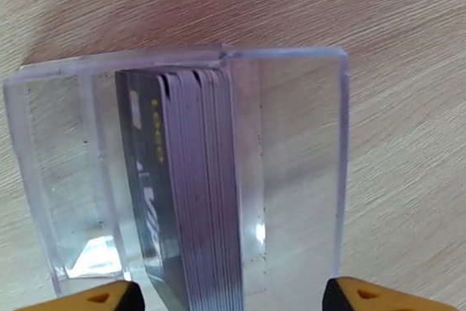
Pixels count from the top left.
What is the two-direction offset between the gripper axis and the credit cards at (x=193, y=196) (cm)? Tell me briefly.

The gripper should go 1.1cm left and 2.8cm up.

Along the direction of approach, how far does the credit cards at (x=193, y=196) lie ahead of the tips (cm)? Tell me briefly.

Roughly 1.2cm ahead of the tips.

